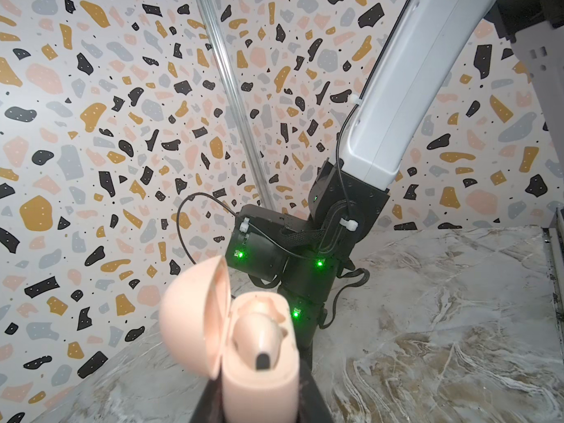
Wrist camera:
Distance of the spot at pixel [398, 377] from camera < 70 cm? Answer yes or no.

yes

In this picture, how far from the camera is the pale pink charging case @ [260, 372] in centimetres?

6.6 cm

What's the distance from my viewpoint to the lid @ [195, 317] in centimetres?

6.8 cm

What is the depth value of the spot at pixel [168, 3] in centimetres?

76.3 cm

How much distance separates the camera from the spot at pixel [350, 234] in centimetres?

27.6 cm

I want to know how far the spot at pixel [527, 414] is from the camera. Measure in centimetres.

29.0 cm

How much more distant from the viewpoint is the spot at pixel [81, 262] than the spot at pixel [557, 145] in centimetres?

26.3 cm

